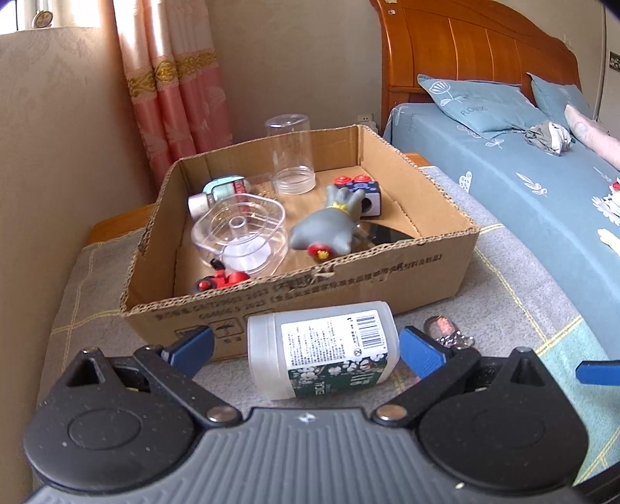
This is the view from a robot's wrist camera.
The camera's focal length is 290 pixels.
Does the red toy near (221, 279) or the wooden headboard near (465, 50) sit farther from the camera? The wooden headboard
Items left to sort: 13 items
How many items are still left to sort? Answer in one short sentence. There are 13 items left to sort.
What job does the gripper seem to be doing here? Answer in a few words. Moving an item into or out of a box
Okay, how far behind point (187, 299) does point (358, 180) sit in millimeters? 138 mm
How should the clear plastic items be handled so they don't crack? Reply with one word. Gently
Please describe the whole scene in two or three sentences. A gripper with blue pads is at a white container with a printed label, in front of an open cardboard box on a cloth-covered surface. The box holds clear plastic containers, a grey toy and some small red items. Behind it are a pink curtain and a bed with blue bedding and a wooden headboard.
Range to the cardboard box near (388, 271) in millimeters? 179 mm
